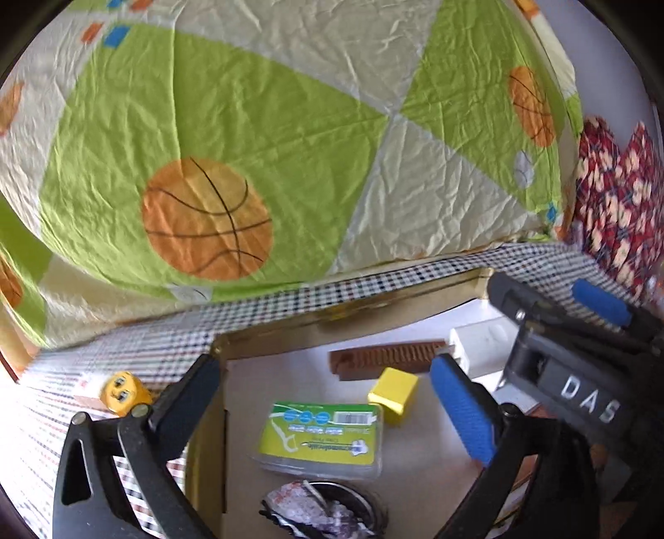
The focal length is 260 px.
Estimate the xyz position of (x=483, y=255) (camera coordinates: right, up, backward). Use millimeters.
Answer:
(253, 44, -345)

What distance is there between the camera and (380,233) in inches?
12.33

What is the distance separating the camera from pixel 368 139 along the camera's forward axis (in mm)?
255

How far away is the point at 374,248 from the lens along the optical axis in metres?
0.324

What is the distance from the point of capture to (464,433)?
7.1 cm

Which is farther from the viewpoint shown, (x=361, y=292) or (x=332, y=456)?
(x=361, y=292)

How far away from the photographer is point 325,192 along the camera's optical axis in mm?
275

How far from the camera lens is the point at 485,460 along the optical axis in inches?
2.10

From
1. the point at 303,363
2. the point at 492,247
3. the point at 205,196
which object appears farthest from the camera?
the point at 492,247

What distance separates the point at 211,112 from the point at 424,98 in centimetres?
25.5

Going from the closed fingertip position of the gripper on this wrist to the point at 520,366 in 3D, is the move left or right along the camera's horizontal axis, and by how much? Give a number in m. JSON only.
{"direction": "right", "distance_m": 0.058}

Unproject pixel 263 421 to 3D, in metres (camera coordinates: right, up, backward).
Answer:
(-0.048, -0.109, -0.175)

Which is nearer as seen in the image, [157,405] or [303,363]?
[157,405]

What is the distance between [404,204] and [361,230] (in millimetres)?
65

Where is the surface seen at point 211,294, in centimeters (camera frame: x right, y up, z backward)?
(-16.3, -1.5, -34.1)

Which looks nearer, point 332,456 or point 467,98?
point 332,456

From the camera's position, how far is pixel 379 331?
0.242 meters

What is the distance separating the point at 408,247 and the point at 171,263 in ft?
1.027

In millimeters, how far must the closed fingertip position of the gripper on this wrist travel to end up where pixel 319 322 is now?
95

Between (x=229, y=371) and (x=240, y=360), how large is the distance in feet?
0.050

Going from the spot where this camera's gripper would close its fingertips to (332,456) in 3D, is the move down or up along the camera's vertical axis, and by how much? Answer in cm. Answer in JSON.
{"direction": "down", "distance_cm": 6.3}

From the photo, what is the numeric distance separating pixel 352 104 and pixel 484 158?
20.8cm

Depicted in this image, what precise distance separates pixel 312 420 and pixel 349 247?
0.218 m

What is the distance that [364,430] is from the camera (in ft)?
0.434

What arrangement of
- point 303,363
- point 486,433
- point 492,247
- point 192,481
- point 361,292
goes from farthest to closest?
1. point 492,247
2. point 361,292
3. point 303,363
4. point 192,481
5. point 486,433

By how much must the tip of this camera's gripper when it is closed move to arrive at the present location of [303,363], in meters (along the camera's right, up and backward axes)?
(-0.019, -0.038, -0.092)

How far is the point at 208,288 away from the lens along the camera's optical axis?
1.064ft
